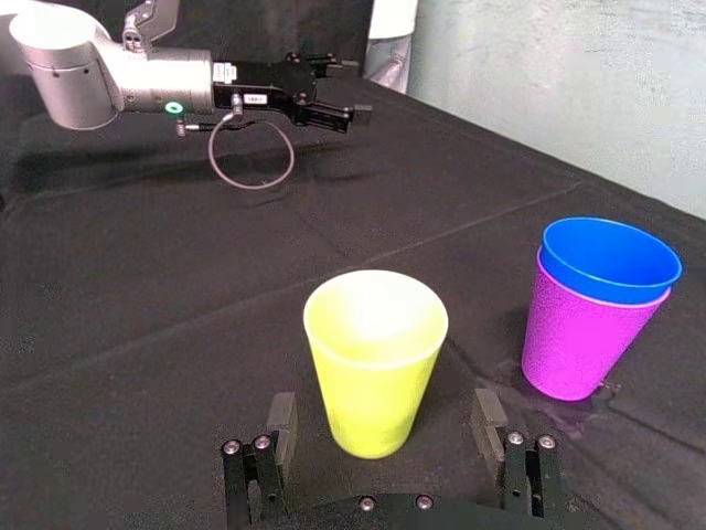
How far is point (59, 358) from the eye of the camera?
27.5 cm

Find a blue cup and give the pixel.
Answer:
(609,260)

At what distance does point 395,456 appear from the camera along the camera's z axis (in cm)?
22.5

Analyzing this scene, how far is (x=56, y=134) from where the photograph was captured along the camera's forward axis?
1.951ft

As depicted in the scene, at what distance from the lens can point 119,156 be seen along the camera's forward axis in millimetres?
537

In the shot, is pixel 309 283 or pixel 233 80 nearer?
pixel 309 283

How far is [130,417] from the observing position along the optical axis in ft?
0.791

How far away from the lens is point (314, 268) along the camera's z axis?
0.357m

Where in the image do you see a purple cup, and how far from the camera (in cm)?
[576, 343], 22.1 cm

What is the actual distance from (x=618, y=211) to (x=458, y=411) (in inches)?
12.56

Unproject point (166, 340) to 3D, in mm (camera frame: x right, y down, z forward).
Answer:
(-128, 46, 289)

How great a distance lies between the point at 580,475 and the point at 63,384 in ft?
0.965

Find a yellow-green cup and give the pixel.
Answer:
[375, 358]

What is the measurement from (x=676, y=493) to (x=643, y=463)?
1.7 centimetres

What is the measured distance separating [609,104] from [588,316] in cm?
68.7

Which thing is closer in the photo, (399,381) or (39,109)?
(399,381)

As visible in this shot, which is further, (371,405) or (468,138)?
(468,138)

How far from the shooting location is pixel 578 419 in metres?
0.244

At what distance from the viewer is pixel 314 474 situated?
217 mm

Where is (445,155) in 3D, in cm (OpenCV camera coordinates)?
(11.2, -15.0, 55.7)
